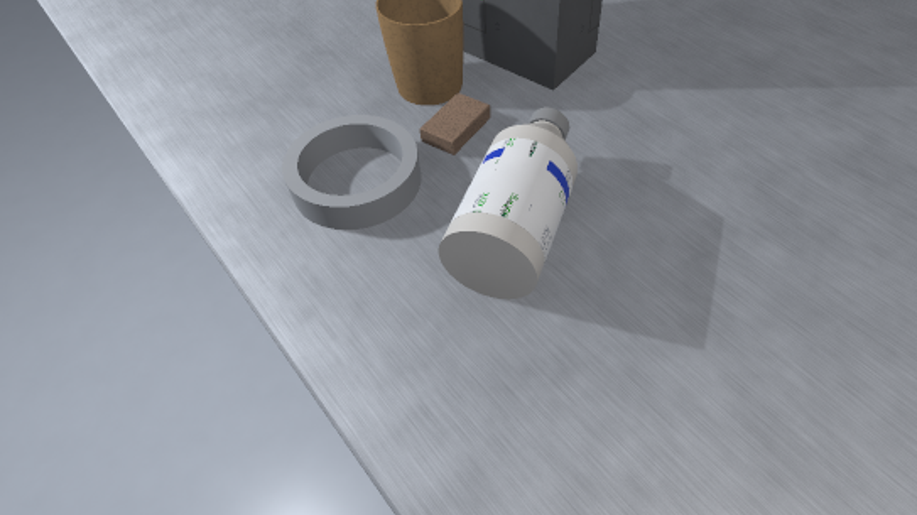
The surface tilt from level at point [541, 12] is 90 deg.
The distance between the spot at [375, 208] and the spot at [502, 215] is 11.2 centimetres.
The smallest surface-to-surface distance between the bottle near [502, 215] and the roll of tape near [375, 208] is 5.0 centimetres.
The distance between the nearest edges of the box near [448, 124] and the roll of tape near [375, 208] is 1.4 centimetres.
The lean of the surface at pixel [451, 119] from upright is 90 deg.
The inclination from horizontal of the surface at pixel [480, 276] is 90 deg.
